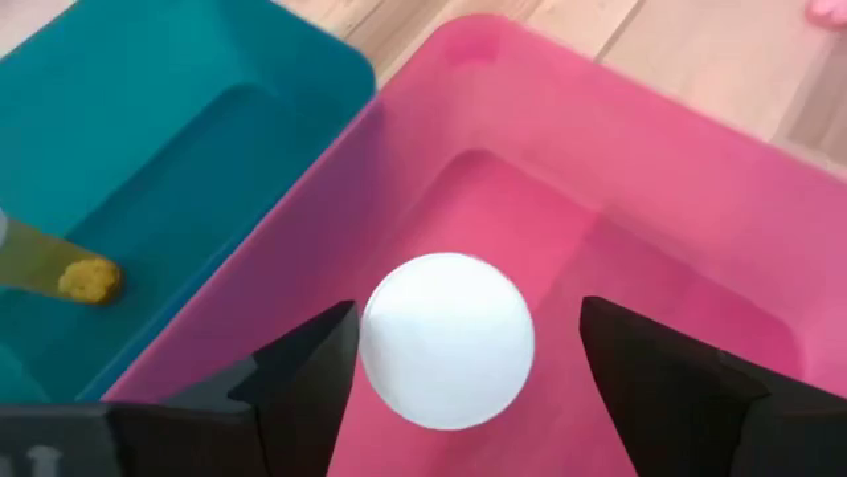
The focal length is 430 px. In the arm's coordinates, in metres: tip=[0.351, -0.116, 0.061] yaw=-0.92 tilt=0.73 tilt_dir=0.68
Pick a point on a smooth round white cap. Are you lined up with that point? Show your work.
Smooth round white cap: pixel (447, 341)
Where the gripper would land if lowered straight down: (467, 317)
Error right in the image ~ -0.005 m
Error up in the image ~ -0.006 m
Image right, in the arm's axes = (cos(yaw), sin(yaw)) = (cos(-0.92), sin(-0.92)) = (0.606, -0.796)
Image up, in the arm's axes = (-sin(yaw), cos(yaw)) = (0.796, 0.606)
Move = error right * image right + error up * image up = -0.005 * (0.606, -0.796) + (-0.006) * (0.796, 0.606) = (-0.008, 0.000) m
New position = tip + move = (0.351, -0.116) + (-0.008, 0.000) = (0.343, -0.116) m
Length of the move = sqrt((-0.008)**2 + 0.000**2) = 0.008 m
Lined up (within 0.02 m)? 0.008 < 0.02, so yes
